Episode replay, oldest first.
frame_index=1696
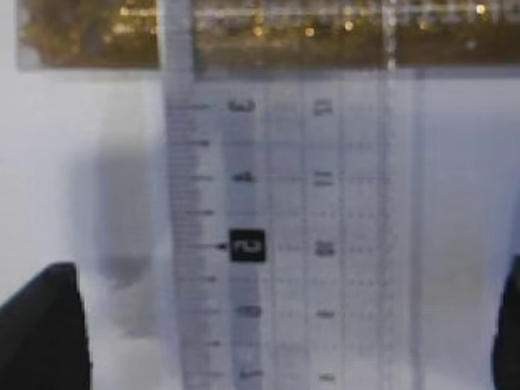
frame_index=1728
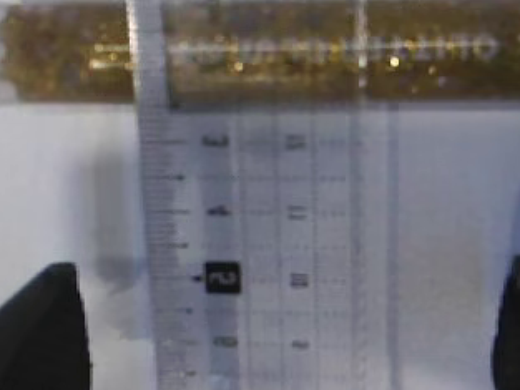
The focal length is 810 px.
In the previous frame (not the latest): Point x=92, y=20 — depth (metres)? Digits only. 0.109
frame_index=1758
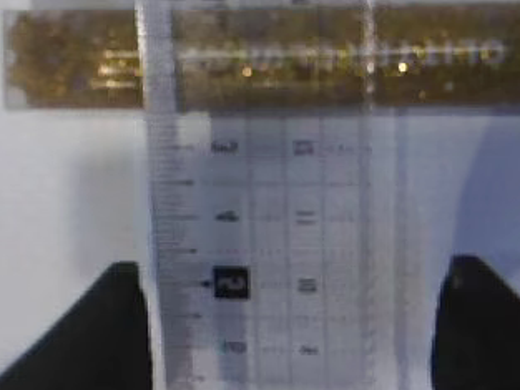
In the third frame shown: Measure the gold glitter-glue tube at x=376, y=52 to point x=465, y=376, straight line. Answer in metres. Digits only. 0.042
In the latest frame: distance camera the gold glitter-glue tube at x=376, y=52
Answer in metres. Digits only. 0.105
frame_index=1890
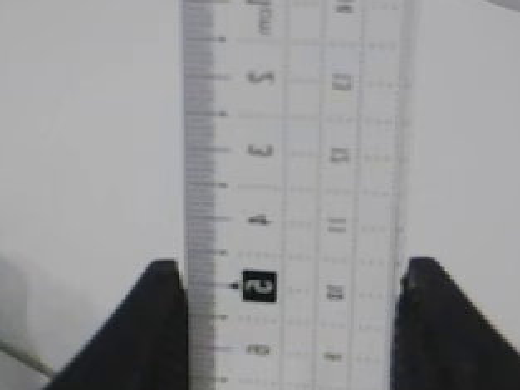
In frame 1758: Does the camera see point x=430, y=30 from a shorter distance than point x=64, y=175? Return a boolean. True
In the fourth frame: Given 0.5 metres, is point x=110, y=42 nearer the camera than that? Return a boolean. False
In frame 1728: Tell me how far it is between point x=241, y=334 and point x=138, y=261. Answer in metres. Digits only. 0.024
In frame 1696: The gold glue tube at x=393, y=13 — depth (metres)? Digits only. 0.103
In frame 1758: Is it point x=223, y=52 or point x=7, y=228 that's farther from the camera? point x=7, y=228
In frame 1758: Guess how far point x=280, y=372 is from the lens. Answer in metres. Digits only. 0.122
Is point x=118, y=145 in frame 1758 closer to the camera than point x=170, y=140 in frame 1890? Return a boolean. True
